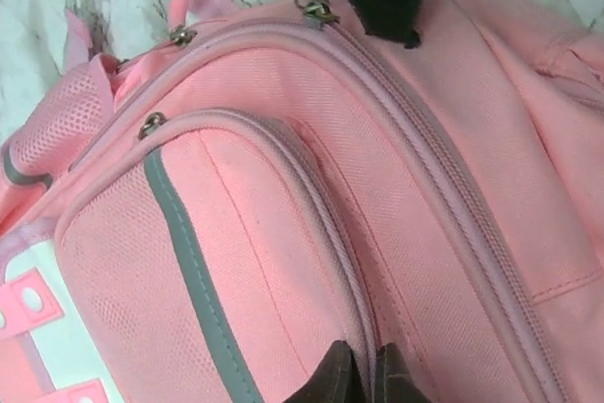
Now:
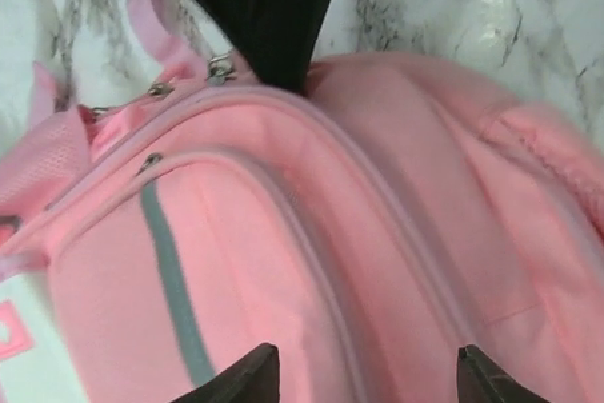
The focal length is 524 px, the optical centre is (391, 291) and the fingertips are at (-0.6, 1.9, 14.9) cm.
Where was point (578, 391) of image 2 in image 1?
out of view
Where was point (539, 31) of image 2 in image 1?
out of view
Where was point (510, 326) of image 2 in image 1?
[563, 303]
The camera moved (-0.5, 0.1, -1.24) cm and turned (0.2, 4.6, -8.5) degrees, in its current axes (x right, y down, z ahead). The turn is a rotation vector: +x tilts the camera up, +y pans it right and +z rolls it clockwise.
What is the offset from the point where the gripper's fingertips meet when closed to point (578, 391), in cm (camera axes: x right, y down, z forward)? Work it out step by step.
In image 1: out of view, so can't triangulate
Estimated depth ≈ 18.3 cm
Right of the camera = (x - centre x) × depth / focal length = (578 - 391) × 18.3 / 524 = 6.5 cm
Down from the camera = (y - centre y) × depth / focal length = (391 - 291) × 18.3 / 524 = 3.5 cm
From the fingertips = (right, down, depth) - fingertips = (6.5, 3.5, 18.3) - (-0.6, 1.9, 14.9) = (7.1, 1.6, 3.4) cm
Between the fingers? no
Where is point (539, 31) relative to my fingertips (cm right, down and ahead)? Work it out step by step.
In image 1: out of view, so can't triangulate
Estimated depth ≈ 26.1 cm
Right of the camera ≈ 7.4 cm
Down from the camera ≈ -13.1 cm
From the fingertips = (right, down, depth) - fingertips = (7.4, -13.1, 26.1) - (-0.6, 1.9, 14.9) = (8.0, -15.0, 11.2) cm
Between the fingers? no
